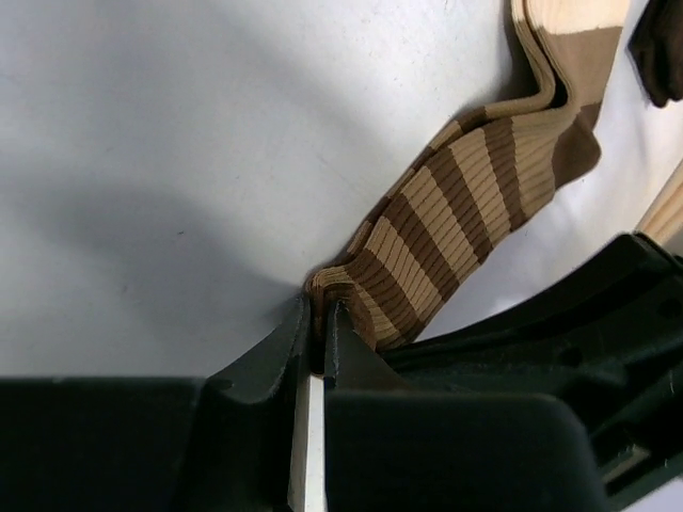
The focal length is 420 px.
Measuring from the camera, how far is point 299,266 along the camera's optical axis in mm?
145

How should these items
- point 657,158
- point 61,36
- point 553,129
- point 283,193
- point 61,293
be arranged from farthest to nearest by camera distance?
point 657,158 > point 553,129 > point 283,193 > point 61,293 > point 61,36

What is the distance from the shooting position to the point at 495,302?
25.3 cm

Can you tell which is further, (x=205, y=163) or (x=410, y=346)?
(x=410, y=346)

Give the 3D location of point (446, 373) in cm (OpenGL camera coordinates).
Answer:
(4.2, -4.6, -16.6)

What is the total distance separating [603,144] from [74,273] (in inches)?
10.58

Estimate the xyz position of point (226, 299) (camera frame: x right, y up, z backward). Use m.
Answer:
(-0.036, -0.013, -0.133)

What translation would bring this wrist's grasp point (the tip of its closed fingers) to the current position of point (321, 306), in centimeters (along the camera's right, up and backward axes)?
(0.0, 0.1, 0.3)

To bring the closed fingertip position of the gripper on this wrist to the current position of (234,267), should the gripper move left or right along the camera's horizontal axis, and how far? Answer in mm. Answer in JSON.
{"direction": "left", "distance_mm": 27}

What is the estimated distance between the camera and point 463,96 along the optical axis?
154mm

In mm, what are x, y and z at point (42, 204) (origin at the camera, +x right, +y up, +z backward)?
(-66, 12, -91)

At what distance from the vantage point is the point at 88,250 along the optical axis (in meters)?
0.101

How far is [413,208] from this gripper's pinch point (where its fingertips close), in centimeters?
5.2

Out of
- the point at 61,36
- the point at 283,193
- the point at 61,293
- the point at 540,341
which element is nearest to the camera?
the point at 61,36

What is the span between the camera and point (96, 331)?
0.368 feet

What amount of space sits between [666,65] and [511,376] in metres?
0.192

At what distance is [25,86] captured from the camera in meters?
0.080

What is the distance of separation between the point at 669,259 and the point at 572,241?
137mm

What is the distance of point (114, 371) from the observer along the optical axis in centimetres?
12.1

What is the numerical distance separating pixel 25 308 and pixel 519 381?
0.156m

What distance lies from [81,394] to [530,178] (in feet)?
0.634

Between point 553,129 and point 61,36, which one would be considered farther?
point 553,129

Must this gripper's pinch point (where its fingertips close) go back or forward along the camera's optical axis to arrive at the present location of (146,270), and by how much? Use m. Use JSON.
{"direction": "back", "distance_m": 0.036}

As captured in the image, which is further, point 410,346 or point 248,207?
point 410,346

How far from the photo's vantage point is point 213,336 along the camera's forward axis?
0.450 ft

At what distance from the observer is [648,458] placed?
0.145m
